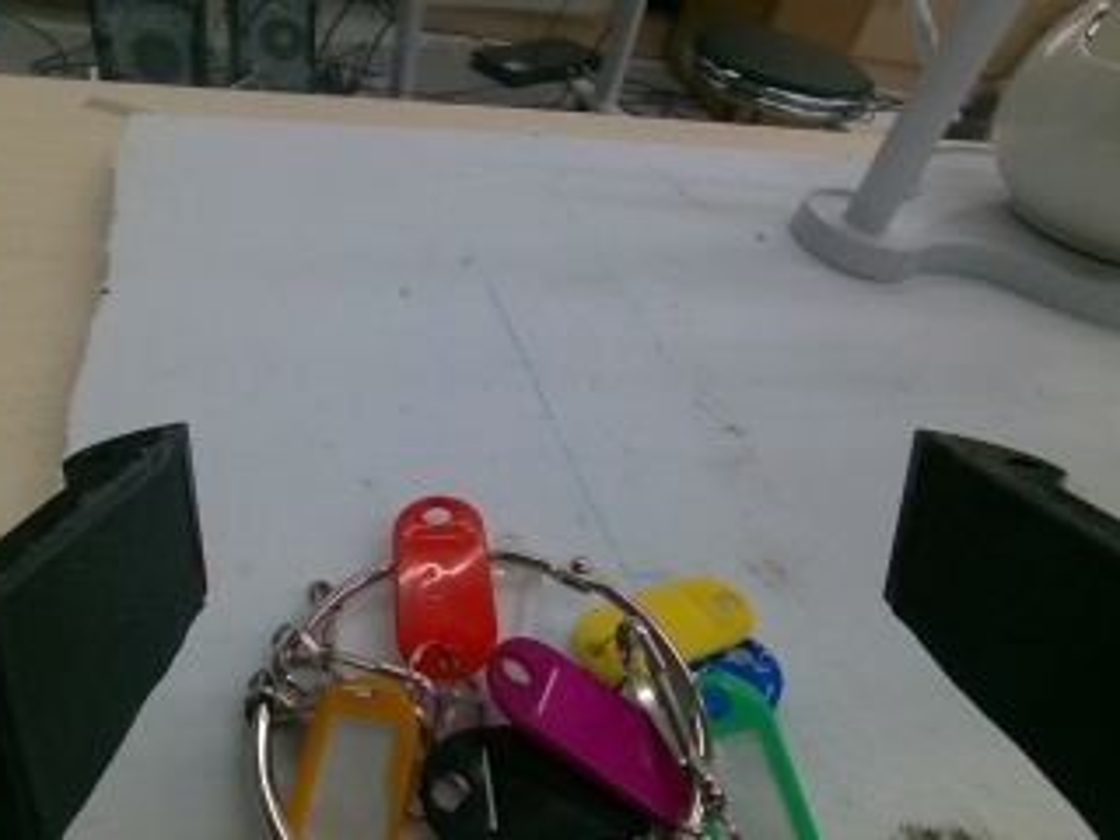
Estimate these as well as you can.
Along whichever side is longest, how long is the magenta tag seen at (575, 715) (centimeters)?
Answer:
approximately 4.3 cm
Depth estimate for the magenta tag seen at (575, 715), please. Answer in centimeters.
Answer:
approximately 14.5 cm
